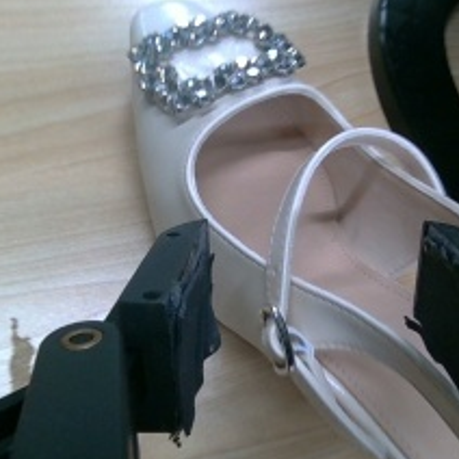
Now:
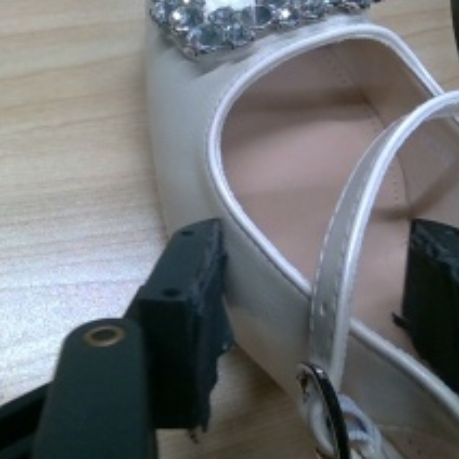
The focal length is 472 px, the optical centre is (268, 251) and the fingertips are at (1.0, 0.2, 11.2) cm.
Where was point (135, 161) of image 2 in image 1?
[128, 189]
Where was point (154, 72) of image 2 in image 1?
[141, 124]
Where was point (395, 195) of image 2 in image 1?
[327, 202]
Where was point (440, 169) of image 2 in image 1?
[355, 182]
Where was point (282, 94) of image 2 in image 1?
[238, 132]
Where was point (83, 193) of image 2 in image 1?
[90, 216]
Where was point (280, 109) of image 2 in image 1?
[239, 143]
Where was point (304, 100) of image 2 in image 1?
[257, 136]
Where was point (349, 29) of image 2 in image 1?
[281, 88]
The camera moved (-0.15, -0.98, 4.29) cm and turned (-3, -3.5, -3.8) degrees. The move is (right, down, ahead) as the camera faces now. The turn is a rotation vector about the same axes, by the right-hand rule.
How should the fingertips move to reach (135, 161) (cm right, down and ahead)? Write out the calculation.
Same point in image 1: (128, 189)
Lens distortion: small
With the camera's turn undone = (128, 189) rotated by (3, 3.5, 3.8) degrees = (163, 157)
Shift in x = 163 - 135 = 28 px
Pixels from centre = 163 - 268 = -105 px
Depth = (focal length * move right - pixels from centre * move ahead) / shift = (472 * (-0.15) - (-105) * 4.29) / 28 = (-70.8 - (-450.45)) / 28 = 379.65 / 28 = 13.6 cm
Right of the camera = (x - centre x) * depth / focal length = (135 - 268) * 13.6 / 472 = -3.8 cm
Down from the camera = (y - centre y) * depth / focal length = (161 - 251) * 13.6 / 472 = -2.6 cm
Offset = (right, down, depth) - fingertips = (-3.8, -2.6, 13.6) - (1.0, 0.2, 11.2) = (-4.8, -2.8, 2.4) cm
Between the fingers? no
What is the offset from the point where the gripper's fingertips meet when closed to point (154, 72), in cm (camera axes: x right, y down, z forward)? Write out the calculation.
Same point in image 1: (141, 124)
Lens distortion: small
With the camera's turn undone = (141, 124) rotated by (3, 3.5, 3.8) degrees = (179, 92)
Shift in x = 179 - 154 = 25 px
Pixels from centre = 179 - 268 = -89 px
Depth = (focal length * move right - pixels from centre * move ahead) / shift = (472 * (-0.15) - (-89) * 4.29) / 25 = (-70.8 - (-381.81)) / 25 = 311.01 / 25 = 12.4 cm
Right of the camera = (x - centre x) * depth / focal length = (154 - 268) * 12.4 / 472 = -3.0 cm
Down from the camera = (y - centre y) * depth / focal length = (72 - 251) * 12.4 / 472 = -4.7 cm
Offset = (right, down, depth) - fingertips = (-3.0, -4.7, 12.4) - (1.0, 0.2, 11.2) = (-4.0, -4.9, 1.2) cm
Between the fingers? no
